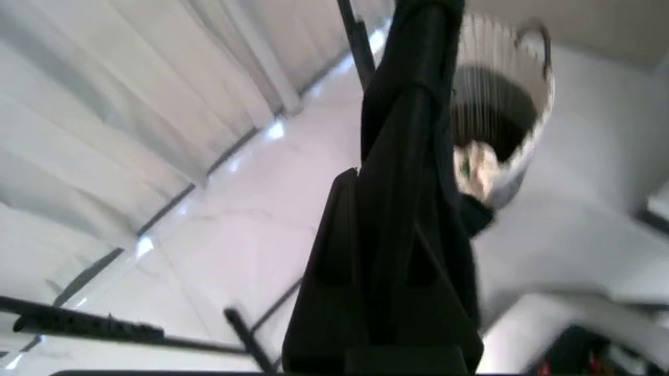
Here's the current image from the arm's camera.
- In this picture, how far from the camera is the spot at (554, 311)? Give it in mm.
= 726
- In this picture, how far from the camera is the spot at (155, 167)? Give it in mm.
= 1404
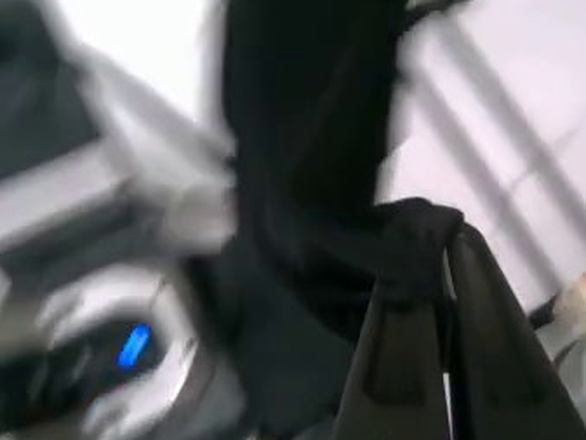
- In this picture, how far from the camera is the spot at (572, 145)? Give it in mm.
= 1167
- In this picture, how far from the camera is the spot at (538, 240)? Give it in mm.
= 1082
